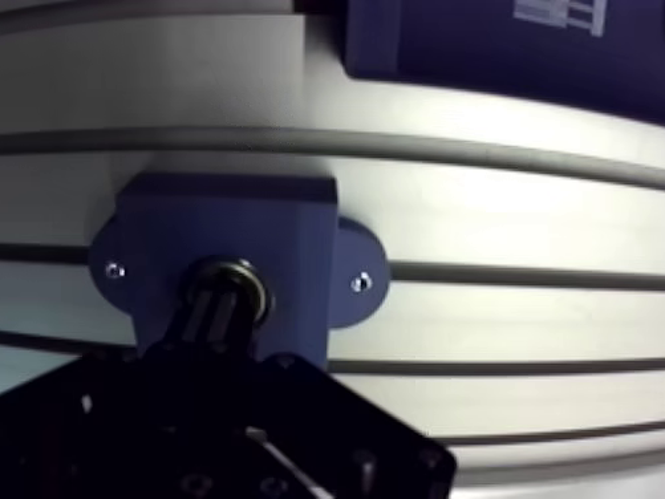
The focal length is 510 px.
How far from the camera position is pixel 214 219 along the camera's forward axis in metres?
0.164

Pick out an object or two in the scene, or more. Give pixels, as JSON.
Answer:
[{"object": "white label", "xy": [559, 13]}]

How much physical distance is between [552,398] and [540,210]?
0.352 ft

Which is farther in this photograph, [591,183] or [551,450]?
[551,450]

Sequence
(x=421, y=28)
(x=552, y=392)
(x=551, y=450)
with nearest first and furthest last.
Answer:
(x=421, y=28) < (x=552, y=392) < (x=551, y=450)

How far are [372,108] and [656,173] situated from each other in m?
0.129

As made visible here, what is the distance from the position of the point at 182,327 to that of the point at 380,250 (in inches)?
3.04

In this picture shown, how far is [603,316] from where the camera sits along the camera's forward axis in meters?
0.214

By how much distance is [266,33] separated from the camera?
0.159 metres

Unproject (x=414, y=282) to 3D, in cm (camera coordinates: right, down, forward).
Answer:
(3.3, 1.3, 20.5)

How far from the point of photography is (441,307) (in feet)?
0.687

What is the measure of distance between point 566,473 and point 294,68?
0.264 m

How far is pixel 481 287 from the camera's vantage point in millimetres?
206

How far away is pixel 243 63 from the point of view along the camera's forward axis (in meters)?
0.164

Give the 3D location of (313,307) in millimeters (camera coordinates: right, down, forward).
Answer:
(-7, 20, 179)

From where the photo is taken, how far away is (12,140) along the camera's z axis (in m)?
0.177

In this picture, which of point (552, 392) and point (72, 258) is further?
point (552, 392)

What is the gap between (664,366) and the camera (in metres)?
0.234
